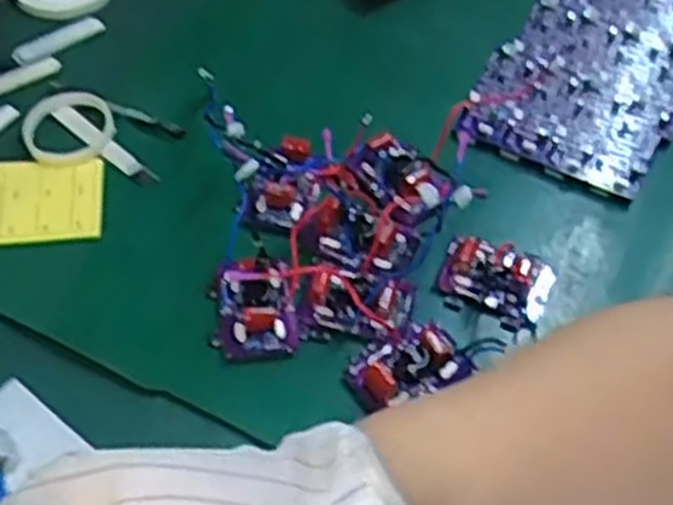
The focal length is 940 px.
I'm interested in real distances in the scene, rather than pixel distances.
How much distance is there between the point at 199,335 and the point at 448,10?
54.1 cm

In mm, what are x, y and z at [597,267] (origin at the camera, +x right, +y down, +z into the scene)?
(245, 14, 887)

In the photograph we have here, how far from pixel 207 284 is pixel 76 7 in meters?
0.419

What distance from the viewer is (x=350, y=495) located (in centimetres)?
23.7

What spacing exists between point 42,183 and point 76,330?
0.599 feet

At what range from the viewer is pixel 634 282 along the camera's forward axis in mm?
894

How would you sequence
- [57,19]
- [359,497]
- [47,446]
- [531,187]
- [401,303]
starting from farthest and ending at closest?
[57,19], [531,187], [401,303], [47,446], [359,497]

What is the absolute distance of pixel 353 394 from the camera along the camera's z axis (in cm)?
80.5

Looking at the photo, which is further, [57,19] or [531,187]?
[57,19]

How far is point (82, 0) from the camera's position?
3.517 ft

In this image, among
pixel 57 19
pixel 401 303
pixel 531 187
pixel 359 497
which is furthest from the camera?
pixel 57 19

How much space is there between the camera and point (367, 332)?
815 millimetres

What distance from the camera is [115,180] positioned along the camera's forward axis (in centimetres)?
92.2

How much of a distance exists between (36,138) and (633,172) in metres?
0.599

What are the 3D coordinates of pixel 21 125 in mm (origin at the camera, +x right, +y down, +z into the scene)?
(-322, -130, 947)

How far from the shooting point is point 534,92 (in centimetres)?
97.9

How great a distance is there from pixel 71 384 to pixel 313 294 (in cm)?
21.8

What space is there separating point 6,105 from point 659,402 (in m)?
0.809

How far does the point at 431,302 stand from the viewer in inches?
33.51

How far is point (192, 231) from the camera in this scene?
0.896 meters

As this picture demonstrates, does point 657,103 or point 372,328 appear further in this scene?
point 657,103

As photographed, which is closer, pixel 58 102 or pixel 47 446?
pixel 47 446

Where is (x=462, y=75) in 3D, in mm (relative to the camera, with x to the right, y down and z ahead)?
(152, -215, 1137)
